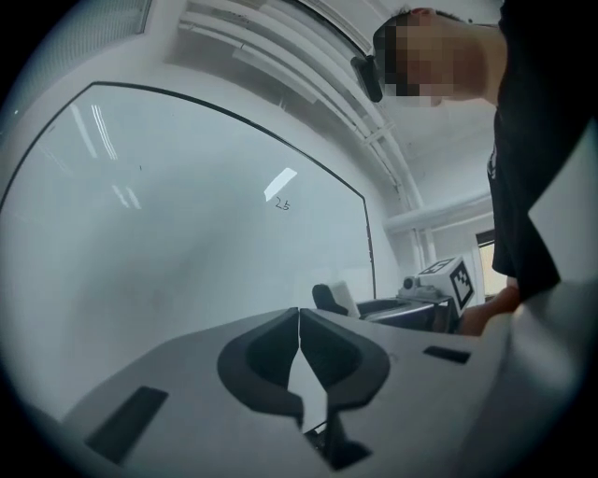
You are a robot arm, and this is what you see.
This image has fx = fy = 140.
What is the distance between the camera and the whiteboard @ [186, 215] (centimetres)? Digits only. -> 21
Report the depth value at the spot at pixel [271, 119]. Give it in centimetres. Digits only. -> 90
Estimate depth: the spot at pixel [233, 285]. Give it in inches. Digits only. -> 9
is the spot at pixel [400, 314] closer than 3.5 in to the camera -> No.
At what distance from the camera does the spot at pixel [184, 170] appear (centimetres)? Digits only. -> 22
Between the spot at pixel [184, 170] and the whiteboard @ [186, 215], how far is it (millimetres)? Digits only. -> 99
